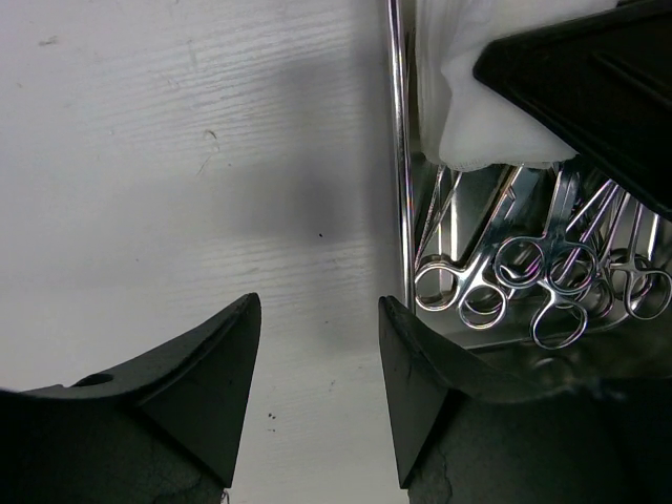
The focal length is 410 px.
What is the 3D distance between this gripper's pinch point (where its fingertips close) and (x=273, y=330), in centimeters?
8.5

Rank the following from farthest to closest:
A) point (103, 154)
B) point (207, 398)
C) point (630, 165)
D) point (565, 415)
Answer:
point (103, 154), point (630, 165), point (207, 398), point (565, 415)

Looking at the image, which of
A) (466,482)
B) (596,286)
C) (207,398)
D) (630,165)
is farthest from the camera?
(596,286)

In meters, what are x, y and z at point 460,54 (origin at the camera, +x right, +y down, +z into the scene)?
(0.042, -0.068, 0.137)

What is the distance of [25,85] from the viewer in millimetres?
174

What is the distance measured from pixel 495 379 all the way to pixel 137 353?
206 mm

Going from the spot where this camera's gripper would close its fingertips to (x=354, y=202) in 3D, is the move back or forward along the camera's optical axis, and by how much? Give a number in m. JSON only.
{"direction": "forward", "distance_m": 0.055}

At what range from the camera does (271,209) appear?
203mm

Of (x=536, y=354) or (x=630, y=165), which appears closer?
(x=630, y=165)

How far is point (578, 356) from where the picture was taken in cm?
23.2

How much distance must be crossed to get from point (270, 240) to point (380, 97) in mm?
86

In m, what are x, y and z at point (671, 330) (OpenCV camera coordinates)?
(0.183, 0.040, 0.221)

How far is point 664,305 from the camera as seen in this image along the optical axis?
22.4 cm

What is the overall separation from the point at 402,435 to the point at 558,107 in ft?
0.36

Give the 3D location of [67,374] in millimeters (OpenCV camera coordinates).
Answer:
(-147, 65, 225)

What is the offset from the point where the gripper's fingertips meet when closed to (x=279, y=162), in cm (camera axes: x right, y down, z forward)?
(-2.0, -6.2, 4.5)

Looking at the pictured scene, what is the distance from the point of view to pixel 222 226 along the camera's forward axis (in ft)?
0.67

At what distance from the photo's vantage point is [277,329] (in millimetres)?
227

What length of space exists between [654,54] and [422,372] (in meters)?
0.11

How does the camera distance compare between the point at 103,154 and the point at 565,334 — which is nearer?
the point at 103,154

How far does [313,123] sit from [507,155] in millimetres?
86

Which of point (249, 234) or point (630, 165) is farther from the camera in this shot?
point (249, 234)

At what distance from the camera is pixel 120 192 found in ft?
0.63

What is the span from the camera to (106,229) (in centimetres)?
19.9

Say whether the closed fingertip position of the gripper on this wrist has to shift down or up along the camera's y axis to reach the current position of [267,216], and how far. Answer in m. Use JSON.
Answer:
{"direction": "up", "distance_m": 0.037}

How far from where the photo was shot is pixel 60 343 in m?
0.22
